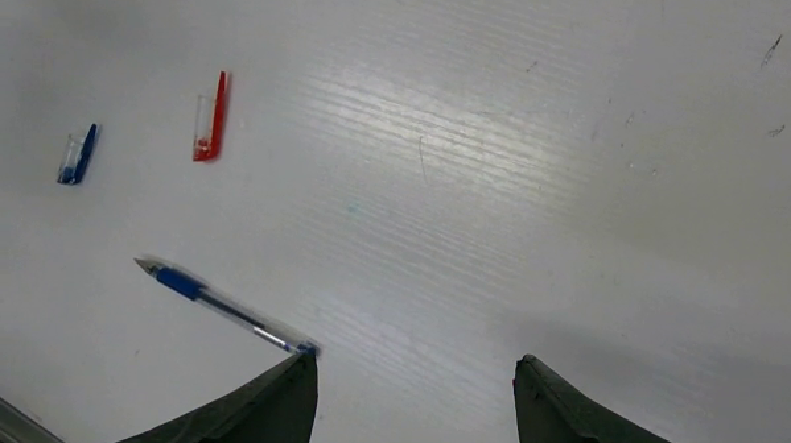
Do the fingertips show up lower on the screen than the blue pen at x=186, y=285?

yes

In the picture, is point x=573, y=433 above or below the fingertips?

below

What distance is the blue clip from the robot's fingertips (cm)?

30.6 centimetres

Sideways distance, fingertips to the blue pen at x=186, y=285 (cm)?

14.2 centimetres left

